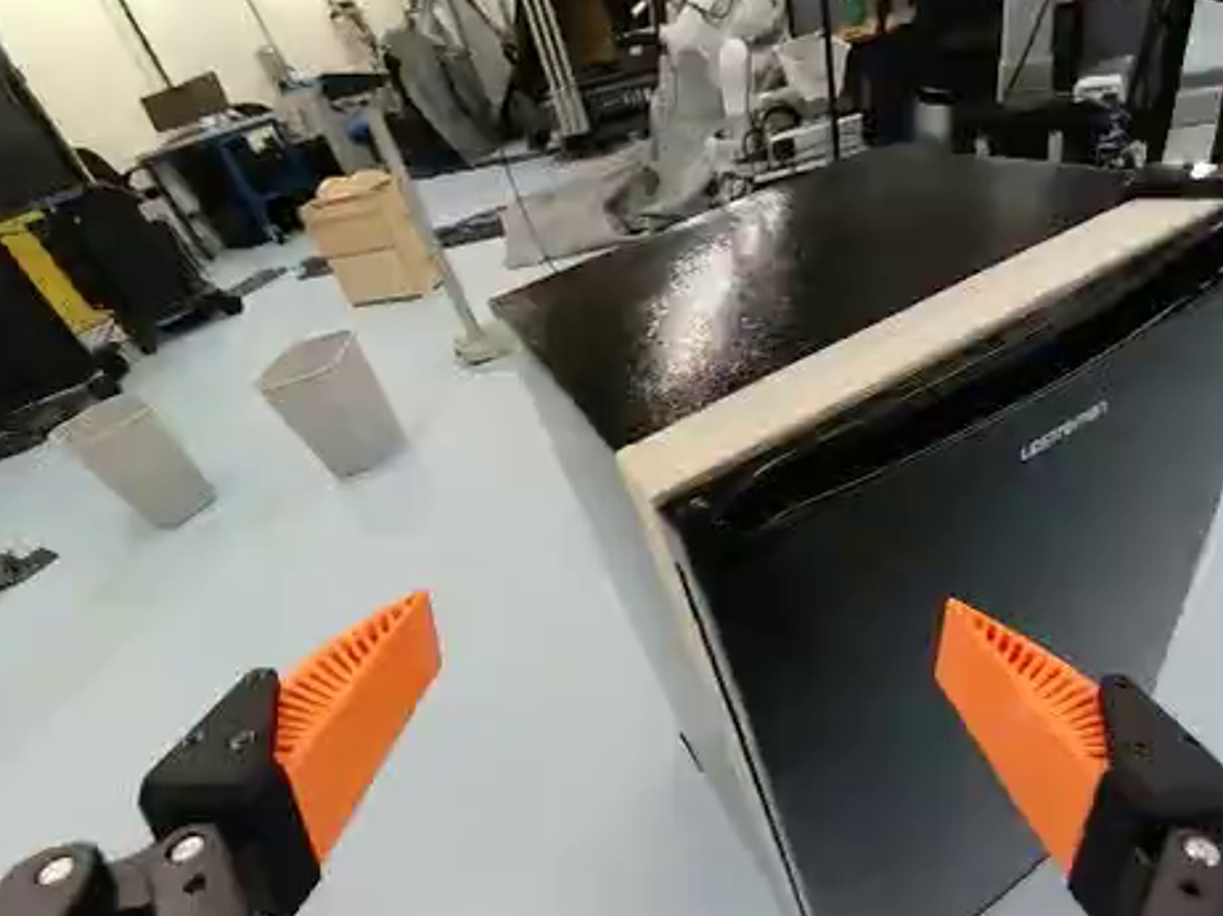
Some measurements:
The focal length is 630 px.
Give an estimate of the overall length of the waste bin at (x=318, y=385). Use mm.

about 419 millimetres

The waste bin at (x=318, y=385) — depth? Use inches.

about 71.6 inches

